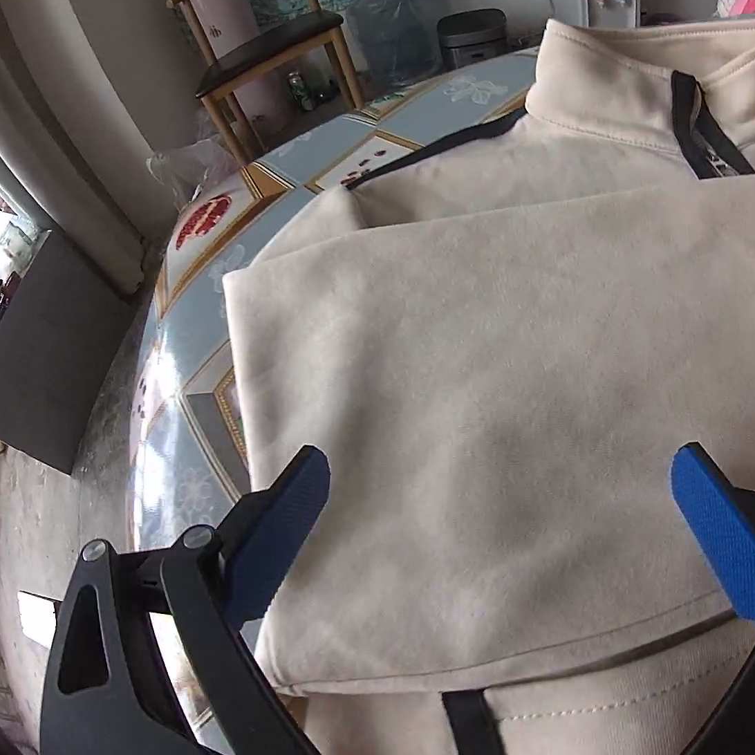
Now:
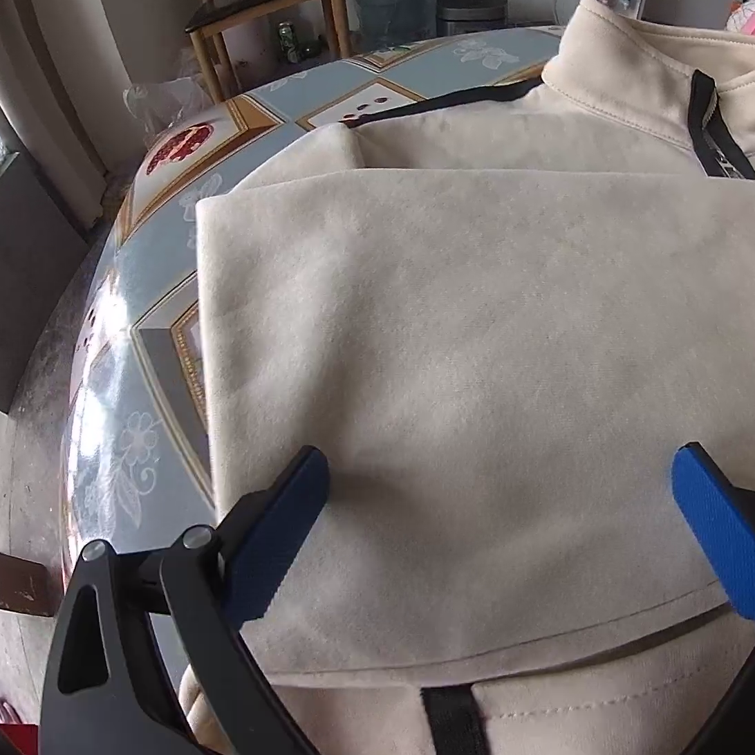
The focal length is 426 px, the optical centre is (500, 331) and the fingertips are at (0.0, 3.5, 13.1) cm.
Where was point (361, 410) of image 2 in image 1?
[377, 450]
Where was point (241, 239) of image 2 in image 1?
[264, 308]
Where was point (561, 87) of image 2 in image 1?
[543, 114]
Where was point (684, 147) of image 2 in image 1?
[671, 153]
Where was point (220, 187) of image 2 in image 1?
[243, 257]
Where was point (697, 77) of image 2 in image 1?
[676, 77]
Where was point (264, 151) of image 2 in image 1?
[279, 218]
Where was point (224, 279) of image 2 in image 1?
[253, 346]
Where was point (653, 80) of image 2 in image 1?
[631, 91]
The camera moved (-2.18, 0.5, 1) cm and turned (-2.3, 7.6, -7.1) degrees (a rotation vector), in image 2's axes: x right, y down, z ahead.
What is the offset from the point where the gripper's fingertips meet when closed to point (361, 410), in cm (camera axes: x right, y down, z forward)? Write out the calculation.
Same point in image 1: (377, 450)
Lens distortion: small
With the camera's turn undone = (377, 450) rotated by (2.3, -7.6, 7.1) degrees = (301, 417)
Parallax in x = 301 - 361 = -60 px
Pixels from centre = 301 - 500 = -199 px
Depth = (focal length * move right - pixels from centre * move ahead) / parallax = (426 * (-2.18) - (-199) * 1) / (-60) = (-928.68 - (-199)) / (-60) = -729.68 / (-60) = 12.2 cm
Right of the camera ≈ -4.2 cm
Down from the camera ≈ 2.4 cm
Offset = (right, down, depth) - fingertips = (-4.2, 2.4, 12.2) - (0.0, 3.5, 13.1) = (-4.2, -1.1, -0.9) cm
Between the fingers? maybe
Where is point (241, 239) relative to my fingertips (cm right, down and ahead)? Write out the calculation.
Same point in image 1: (264, 308)
Lens distortion: too large to triangulate
Estimated depth ≈ 14.7 cm
Right of the camera ≈ -10.5 cm
Down from the camera ≈ -3.8 cm
Offset = (right, down, depth) - fingertips = (-10.5, -3.8, 14.7) - (0.0, 3.5, 13.1) = (-10.5, -7.3, 1.6) cm
Between the fingers? no
